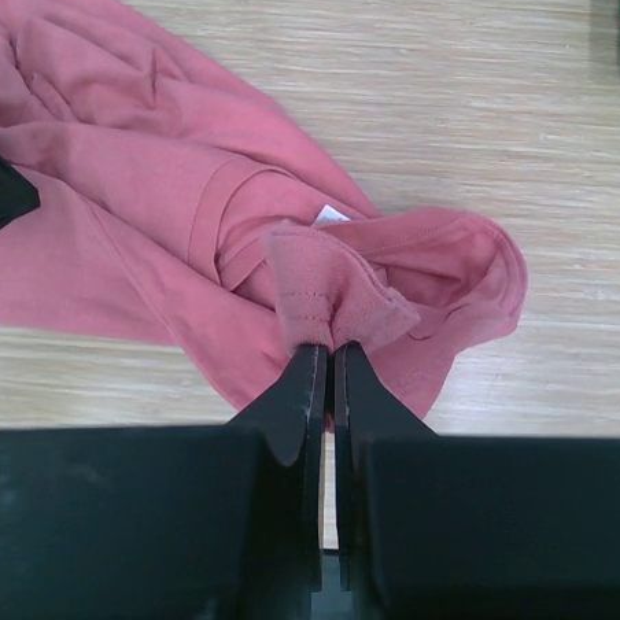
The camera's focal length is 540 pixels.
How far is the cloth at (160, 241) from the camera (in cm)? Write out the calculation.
Physical span ≈ 21.1 cm
Edges: (104, 335), (253, 88)
Apparent span = √((253 - 104)² + (335 - 88)²) = 288 px
Depth = focal length × physical span / apparent span = 540 × 21.1 / 288 = 39.6 cm
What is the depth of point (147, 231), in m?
0.363
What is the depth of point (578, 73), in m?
0.409
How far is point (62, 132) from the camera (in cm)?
35.7
